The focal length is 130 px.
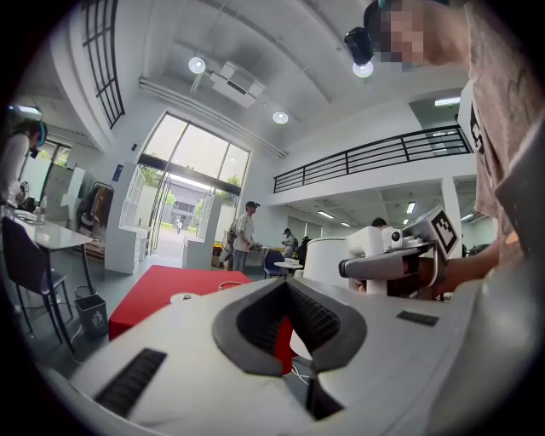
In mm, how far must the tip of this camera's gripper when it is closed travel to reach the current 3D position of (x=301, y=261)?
2439

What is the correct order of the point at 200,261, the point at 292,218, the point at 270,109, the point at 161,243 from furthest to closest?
the point at 292,218
the point at 270,109
the point at 161,243
the point at 200,261

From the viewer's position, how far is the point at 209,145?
11.680 ft

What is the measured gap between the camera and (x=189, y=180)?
10.823 feet

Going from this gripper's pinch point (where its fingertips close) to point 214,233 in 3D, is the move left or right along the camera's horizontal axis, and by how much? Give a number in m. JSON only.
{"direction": "left", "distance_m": 1.359}

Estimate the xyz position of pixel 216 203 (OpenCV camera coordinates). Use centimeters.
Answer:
(-132.9, -26.2, 262.6)

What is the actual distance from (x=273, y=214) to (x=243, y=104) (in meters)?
3.852

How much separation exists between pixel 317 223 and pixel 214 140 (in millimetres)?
5903

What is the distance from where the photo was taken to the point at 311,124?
4.058 m

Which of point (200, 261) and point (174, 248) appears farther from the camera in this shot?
point (174, 248)

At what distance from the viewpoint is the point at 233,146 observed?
4081 mm

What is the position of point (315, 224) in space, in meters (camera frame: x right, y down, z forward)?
(2.051, 0.506, 6.812)

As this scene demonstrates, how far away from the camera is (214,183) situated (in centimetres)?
358.7

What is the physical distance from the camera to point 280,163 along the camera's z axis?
5068mm

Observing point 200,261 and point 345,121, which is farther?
point 345,121

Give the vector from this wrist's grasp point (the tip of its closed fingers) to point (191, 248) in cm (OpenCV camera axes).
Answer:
(-170.5, 59.7, 208.3)

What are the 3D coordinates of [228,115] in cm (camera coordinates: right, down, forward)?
(-158.3, -321.6, 336.3)

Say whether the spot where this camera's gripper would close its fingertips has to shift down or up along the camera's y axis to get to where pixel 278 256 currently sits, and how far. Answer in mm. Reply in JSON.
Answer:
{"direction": "down", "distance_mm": 766}

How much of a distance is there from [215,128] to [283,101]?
231.4 cm

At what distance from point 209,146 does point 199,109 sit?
1.166 meters

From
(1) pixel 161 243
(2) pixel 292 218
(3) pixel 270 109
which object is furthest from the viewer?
(2) pixel 292 218

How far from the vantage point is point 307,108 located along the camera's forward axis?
11.474ft

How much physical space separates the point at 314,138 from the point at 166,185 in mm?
4867

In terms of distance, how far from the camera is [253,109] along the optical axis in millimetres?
3607

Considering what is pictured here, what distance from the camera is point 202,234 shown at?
262.0 centimetres

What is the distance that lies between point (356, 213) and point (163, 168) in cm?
659.8
